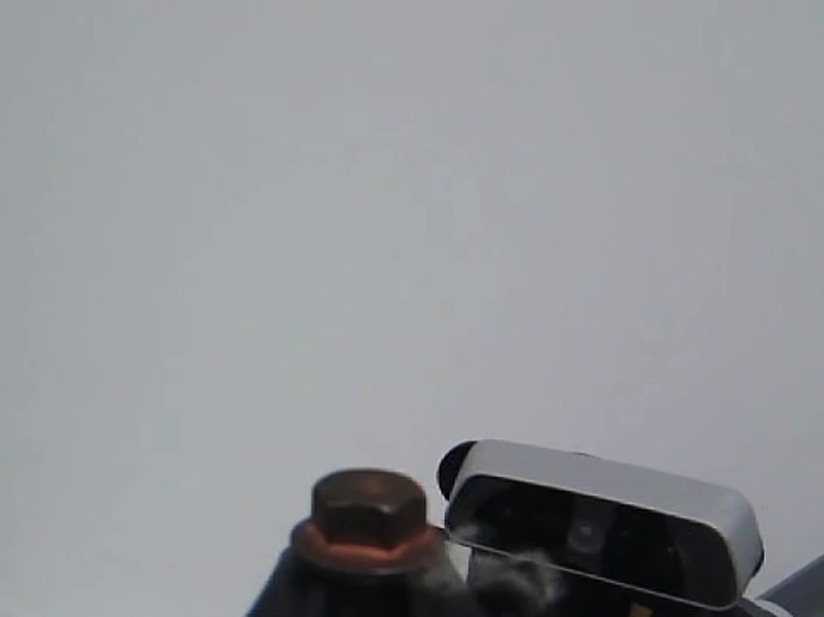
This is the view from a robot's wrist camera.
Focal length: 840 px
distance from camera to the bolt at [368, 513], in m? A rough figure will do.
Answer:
roughly 0.10 metres
